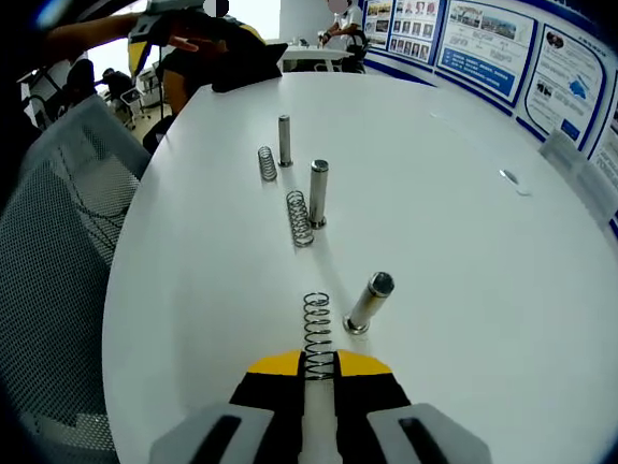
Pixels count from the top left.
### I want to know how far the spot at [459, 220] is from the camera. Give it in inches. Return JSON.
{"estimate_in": 8}

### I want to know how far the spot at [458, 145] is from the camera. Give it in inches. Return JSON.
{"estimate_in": 13}

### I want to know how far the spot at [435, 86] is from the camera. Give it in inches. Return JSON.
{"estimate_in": 80}

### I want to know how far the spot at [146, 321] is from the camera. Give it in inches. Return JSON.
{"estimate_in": 5}

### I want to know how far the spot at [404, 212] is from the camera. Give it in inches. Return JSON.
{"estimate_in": 8}

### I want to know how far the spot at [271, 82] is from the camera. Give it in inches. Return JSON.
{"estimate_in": 22}

